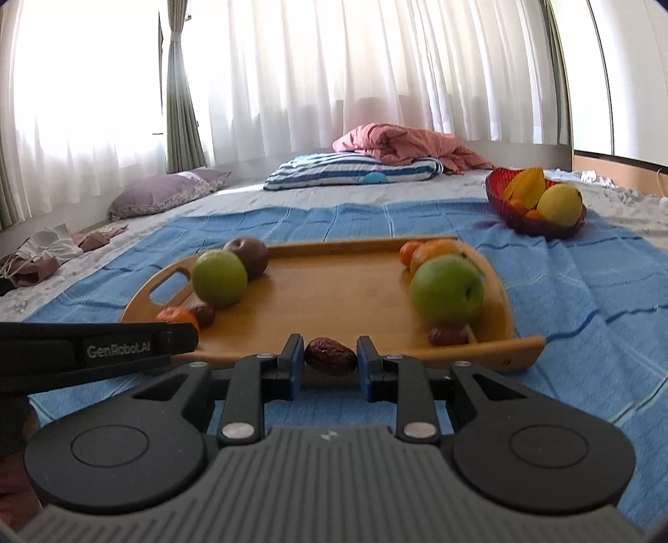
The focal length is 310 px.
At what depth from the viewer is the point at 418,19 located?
1.286m

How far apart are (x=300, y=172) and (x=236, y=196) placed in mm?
291

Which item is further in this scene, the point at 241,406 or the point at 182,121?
the point at 182,121

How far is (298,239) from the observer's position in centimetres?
51.8

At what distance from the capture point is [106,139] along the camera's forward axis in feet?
3.592

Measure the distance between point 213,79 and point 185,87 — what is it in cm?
18.0

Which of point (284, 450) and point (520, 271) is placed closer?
point (284, 450)

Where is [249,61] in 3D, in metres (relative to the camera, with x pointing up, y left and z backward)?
(1.187, 0.477, -1.488)

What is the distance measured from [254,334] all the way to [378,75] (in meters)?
1.679

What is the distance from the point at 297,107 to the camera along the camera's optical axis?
62.88 inches

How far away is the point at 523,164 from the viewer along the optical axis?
1.519 meters

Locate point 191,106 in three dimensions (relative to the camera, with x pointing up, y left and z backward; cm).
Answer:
(93.5, 82.3, -152.6)

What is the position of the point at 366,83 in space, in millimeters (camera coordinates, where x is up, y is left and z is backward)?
(1004, -197, -1508)

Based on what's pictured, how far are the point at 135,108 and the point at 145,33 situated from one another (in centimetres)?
54.4

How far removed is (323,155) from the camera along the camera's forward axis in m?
1.365

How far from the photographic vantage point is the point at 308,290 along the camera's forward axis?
0.337 metres

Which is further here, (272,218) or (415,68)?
(415,68)

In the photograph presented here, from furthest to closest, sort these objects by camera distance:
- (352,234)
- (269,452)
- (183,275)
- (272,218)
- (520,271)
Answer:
1. (272,218)
2. (352,234)
3. (183,275)
4. (520,271)
5. (269,452)

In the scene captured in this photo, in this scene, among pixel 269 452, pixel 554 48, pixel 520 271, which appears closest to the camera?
pixel 269 452

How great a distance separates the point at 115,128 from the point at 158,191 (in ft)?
1.477

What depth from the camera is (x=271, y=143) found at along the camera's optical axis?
1.688m

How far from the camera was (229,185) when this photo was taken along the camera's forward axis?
5.848 ft

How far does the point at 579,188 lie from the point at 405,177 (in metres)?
0.664
